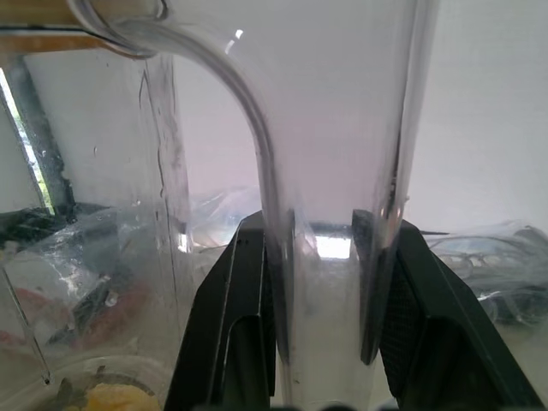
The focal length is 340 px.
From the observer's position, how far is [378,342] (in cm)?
7.5

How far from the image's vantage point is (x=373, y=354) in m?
0.075

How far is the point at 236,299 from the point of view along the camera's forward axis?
0.061 metres

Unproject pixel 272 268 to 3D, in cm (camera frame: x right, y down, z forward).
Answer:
(0.1, 1.4, 7.2)

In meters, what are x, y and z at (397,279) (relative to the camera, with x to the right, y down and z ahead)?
(0.026, 0.015, 0.068)

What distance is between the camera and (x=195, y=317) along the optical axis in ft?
0.198

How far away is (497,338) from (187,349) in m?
0.054

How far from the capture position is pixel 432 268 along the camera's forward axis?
0.067 m

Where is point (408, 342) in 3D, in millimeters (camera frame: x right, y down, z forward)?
(26, 26, 64)

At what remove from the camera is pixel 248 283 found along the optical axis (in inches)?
2.50

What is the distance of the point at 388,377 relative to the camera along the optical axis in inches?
2.81

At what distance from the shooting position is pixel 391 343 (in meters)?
0.070

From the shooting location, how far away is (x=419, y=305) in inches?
2.38
